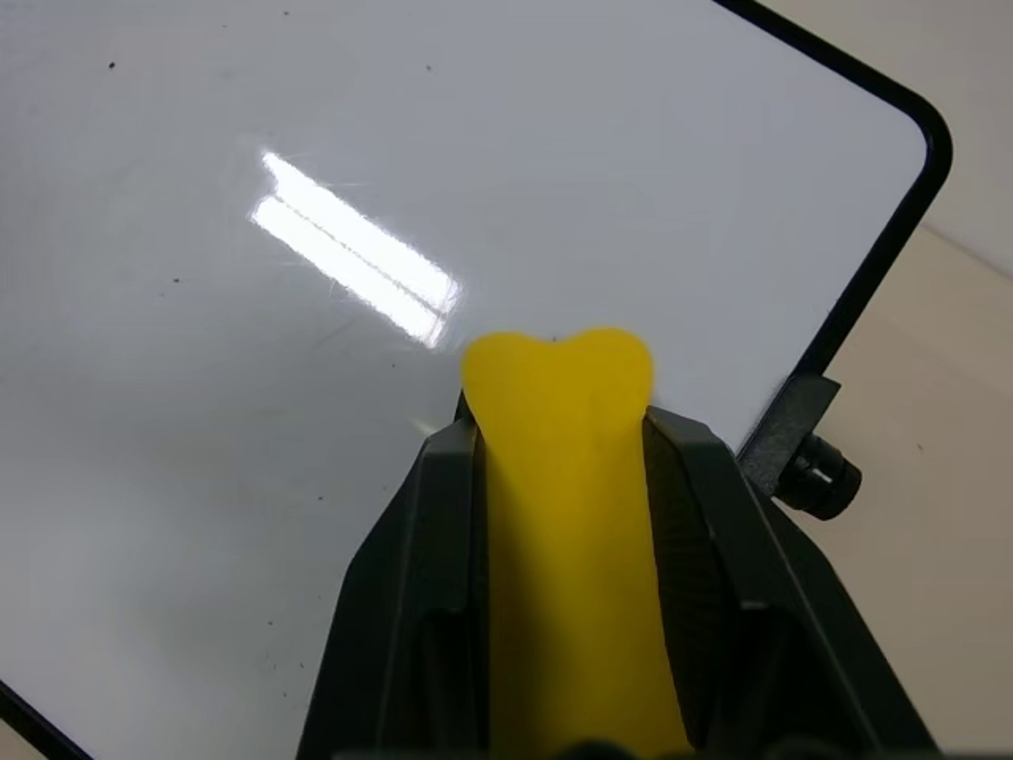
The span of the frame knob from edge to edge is 1.3 cm.
